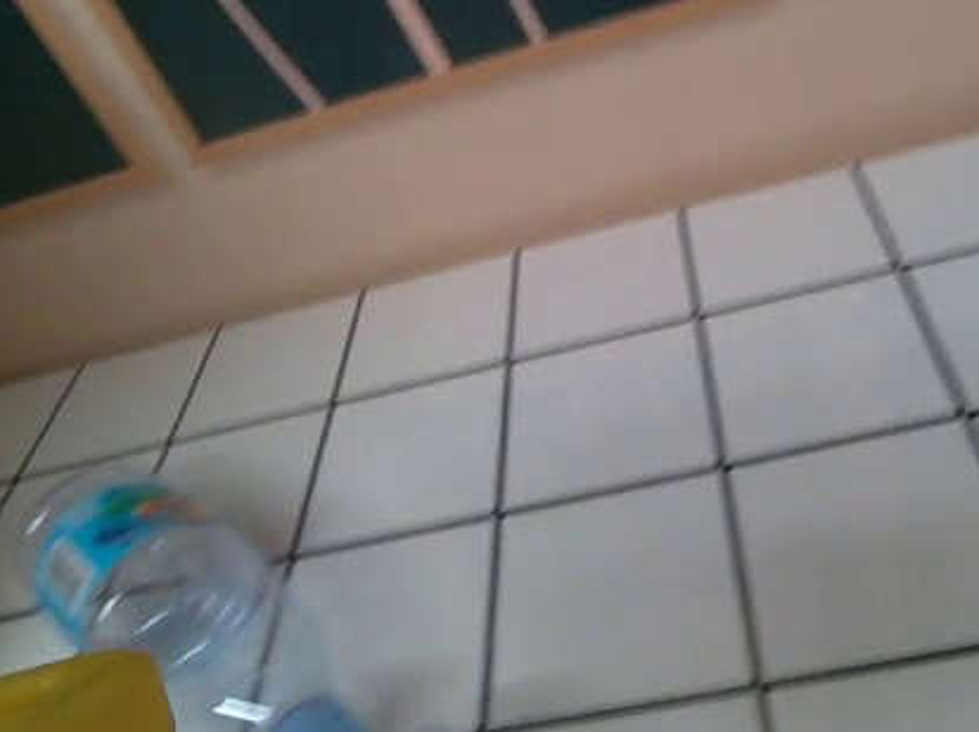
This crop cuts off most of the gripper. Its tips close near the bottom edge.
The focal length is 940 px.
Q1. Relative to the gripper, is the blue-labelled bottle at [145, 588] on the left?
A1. yes

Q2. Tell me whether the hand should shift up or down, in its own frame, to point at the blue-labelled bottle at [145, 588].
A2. Shift down.

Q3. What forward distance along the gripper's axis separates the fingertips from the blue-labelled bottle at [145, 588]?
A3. Still 20.0 centimeters.

